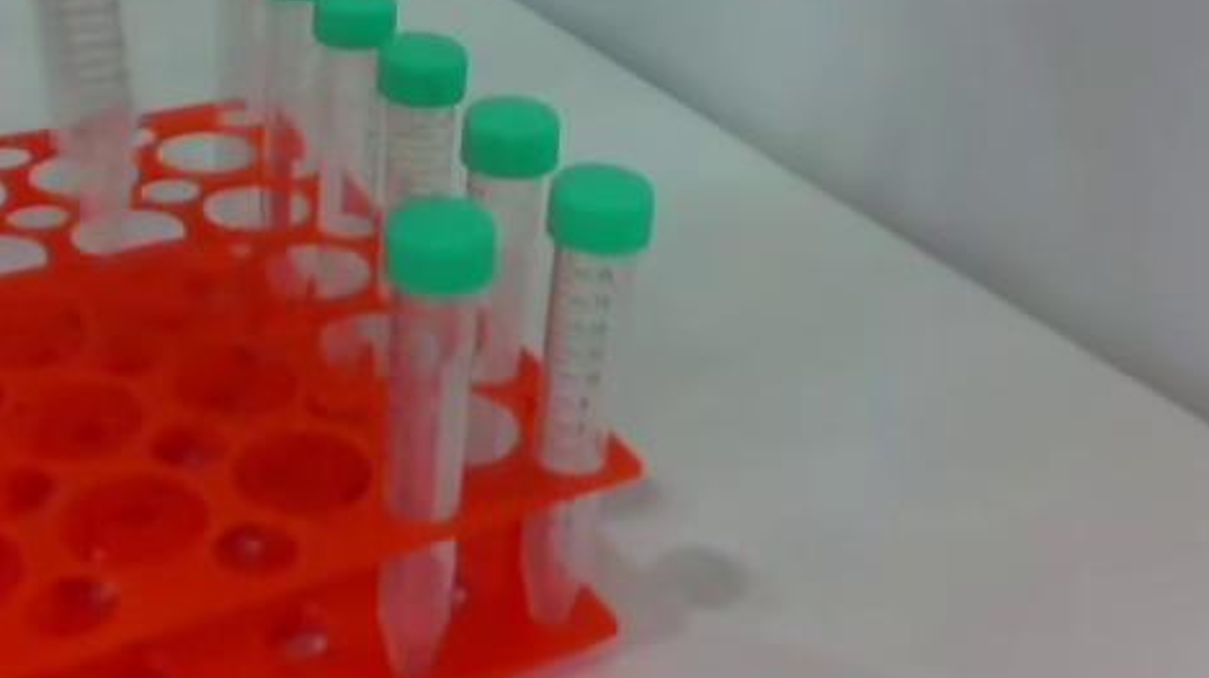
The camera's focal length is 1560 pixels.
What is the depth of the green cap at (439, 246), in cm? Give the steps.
True size ~ 2.1 cm
Edges: (385, 246), (493, 246)
Apparent size = 493 - 385 = 108 px
Depth = focal length * true size / apparent size = 1560 * 2.1 / 108 = 30.3 cm
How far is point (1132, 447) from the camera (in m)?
0.484
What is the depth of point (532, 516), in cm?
36.3
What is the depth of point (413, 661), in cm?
35.9
